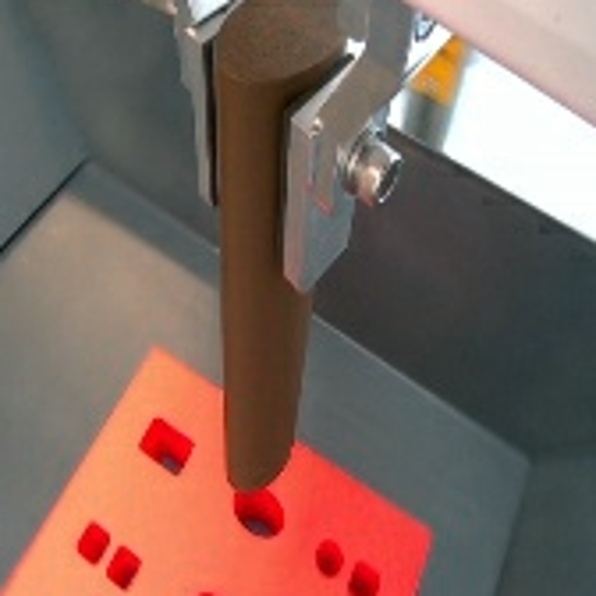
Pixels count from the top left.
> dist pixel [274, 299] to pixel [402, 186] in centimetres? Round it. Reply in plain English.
The distance separating pixel [274, 299] and pixel [402, 186] is roughly 30 centimetres.
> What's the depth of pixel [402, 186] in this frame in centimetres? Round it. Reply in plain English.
The camera depth at pixel [402, 186] is 43 centimetres.
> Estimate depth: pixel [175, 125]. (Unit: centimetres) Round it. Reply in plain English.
Pixel [175, 125] has a depth from the camera of 51 centimetres.
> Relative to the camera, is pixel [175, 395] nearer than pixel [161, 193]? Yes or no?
Yes.
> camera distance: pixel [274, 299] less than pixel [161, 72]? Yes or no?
Yes.
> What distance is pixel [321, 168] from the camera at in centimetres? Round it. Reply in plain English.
From where the picture was taken, pixel [321, 168] is about 12 centimetres away.
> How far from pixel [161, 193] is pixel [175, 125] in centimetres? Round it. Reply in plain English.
The straight-line distance between pixel [175, 125] and pixel [161, 193] is 6 centimetres.
